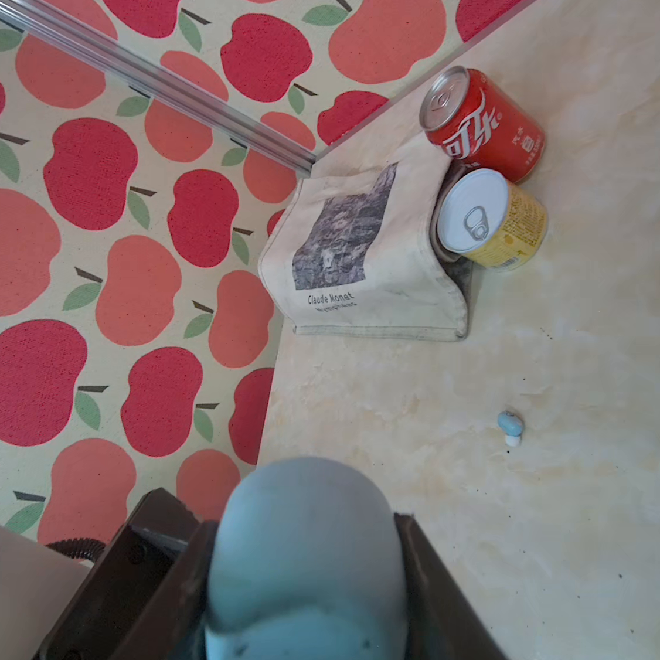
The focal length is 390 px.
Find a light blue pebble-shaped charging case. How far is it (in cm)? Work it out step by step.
Location: (302, 527)
Endpoints: (209, 569), (404, 569)
Size in pixels = 404 - 209 = 195 px
Physical size ~ 4.0 cm
Distance from the camera = focal length * physical size / size in pixels = 390 * 4.0 / 195 = 8.0 cm
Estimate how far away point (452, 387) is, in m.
0.411
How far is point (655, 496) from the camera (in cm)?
25.8
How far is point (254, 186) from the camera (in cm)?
85.5
